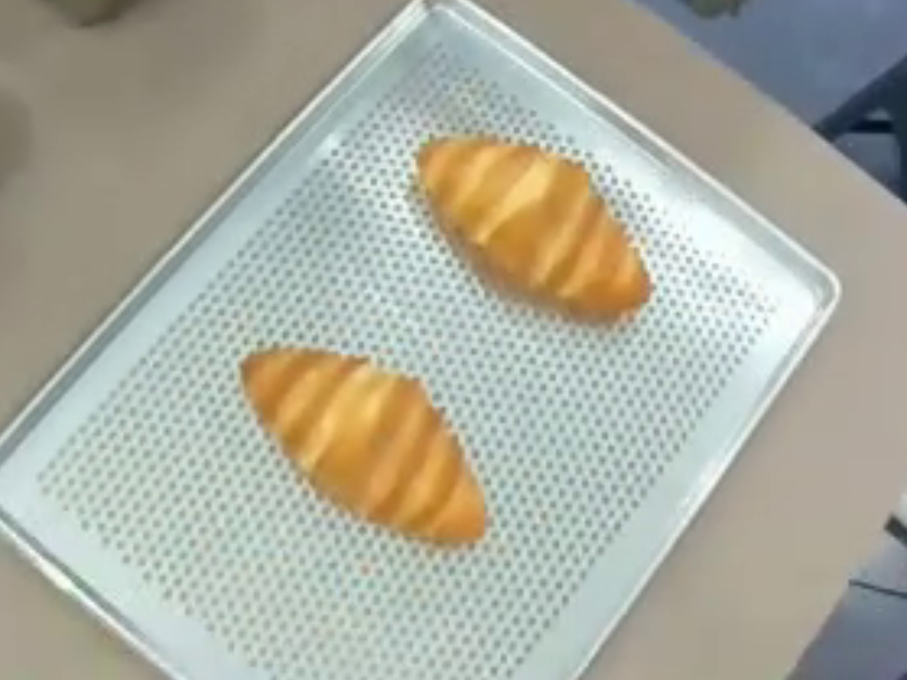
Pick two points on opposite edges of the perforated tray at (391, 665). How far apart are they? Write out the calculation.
Actual size ~ 30.9 cm
Opposite edges: (189, 231), (641, 587)
Apparent size = sqrt((641 - 189)**2 + (587 - 231)**2) = 575 px
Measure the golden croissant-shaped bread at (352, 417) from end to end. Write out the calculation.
Actual size ~ 12.4 cm
Opposite edges: (297, 349), (453, 541)
Apparent size = sqrt((453 - 297)**2 + (541 - 349)**2) = 247 px
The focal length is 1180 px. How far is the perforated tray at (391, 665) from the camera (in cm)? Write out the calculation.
Distance = focal length * actual size / apparent size = 1180 * 30.9 / 575 = 63.4 cm
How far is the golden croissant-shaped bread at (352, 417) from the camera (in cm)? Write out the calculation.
Distance = focal length * actual size / apparent size = 1180 * 12.4 / 247 = 59.2 cm
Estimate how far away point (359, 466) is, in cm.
57.0
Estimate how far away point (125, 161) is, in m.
0.649
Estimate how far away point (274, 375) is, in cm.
59.0
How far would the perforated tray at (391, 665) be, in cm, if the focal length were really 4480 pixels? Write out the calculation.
Distance = focal length * actual size / apparent size = 4480 * 30.9 / 575 = 240.8 cm
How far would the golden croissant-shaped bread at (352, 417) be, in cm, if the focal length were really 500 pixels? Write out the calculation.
Distance = focal length * actual size / apparent size = 500 * 12.4 / 247 = 25.1 cm
